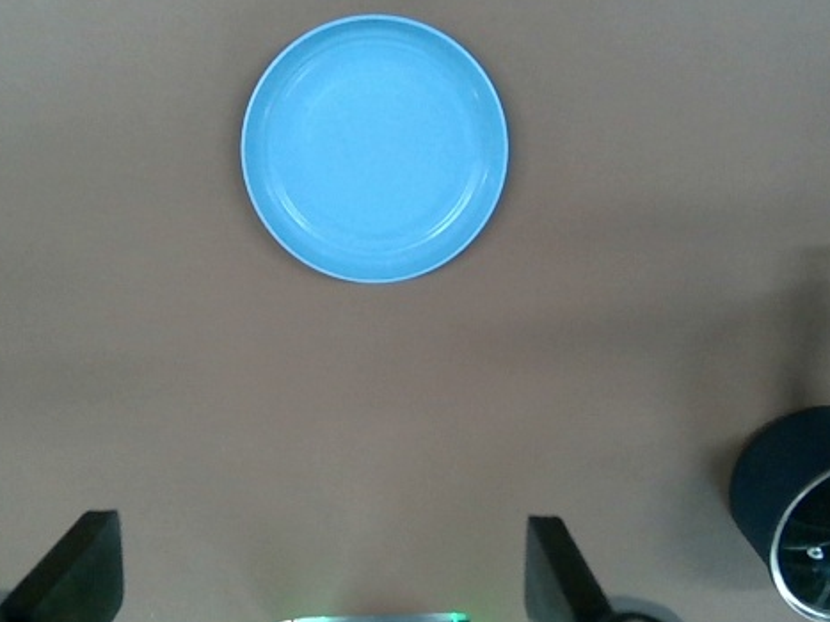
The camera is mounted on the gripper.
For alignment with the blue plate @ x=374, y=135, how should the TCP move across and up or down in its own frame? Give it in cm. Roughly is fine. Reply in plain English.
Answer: The sideways and vertical offset from the gripper's axis to the blue plate @ x=374, y=135 is 1 cm right and 13 cm up.
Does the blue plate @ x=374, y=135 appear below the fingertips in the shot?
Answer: No.
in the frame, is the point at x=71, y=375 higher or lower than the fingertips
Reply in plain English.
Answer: In the frame, the point at x=71, y=375 appears higher than the fingertips.
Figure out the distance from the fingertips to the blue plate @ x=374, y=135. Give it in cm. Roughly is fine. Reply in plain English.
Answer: The separation between the fingertips and the blue plate measures 40 cm.
